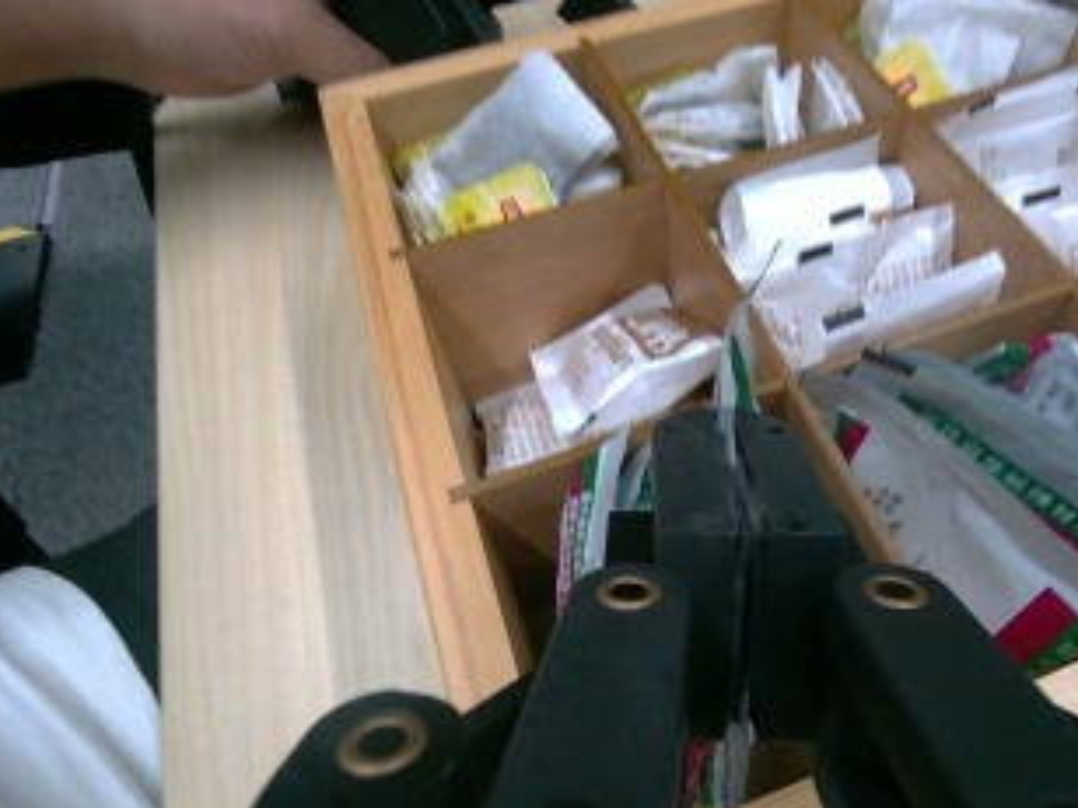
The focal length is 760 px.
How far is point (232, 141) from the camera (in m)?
0.330
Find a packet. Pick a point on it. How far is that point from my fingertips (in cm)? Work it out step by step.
Where the fingertips would meet: at (709, 463), depth ~ 11.2 cm
Packet: at (617, 372), depth ~ 17.9 cm
Ahead = object depth - fingertip depth = 17.9 - 11.2 = 6.7 cm
Right of the fingertips ~ -1.6 cm
Down from the fingertips ~ -1.7 cm
Total distance = sqrt(ahead**2 + right**2 + down**2) = sqrt(6.7**2 + (-1.6)**2 + (-1.7)**2) = 7.1 cm
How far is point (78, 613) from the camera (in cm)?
25.8
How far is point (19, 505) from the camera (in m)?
0.929
